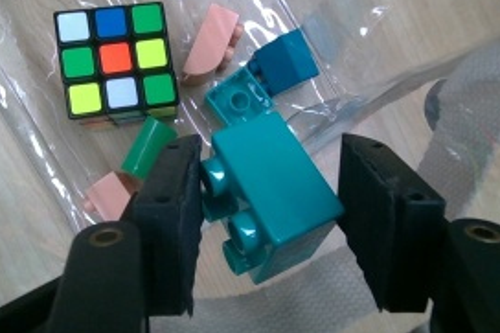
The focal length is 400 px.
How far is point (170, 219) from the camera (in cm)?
7.0
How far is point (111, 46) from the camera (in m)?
0.203
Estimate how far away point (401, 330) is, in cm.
27.8
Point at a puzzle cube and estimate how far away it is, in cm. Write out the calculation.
Pixel: (113, 39)
Edges: (60, 71), (170, 57)
Size in pixels = sqrt((170 - 60)^2 + (71 - 57)^2) = 111 px
True size ≈ 5.4 cm
Depth = focal length * true size / size in pixels = 400 * 5.4 / 111 = 19.5 cm
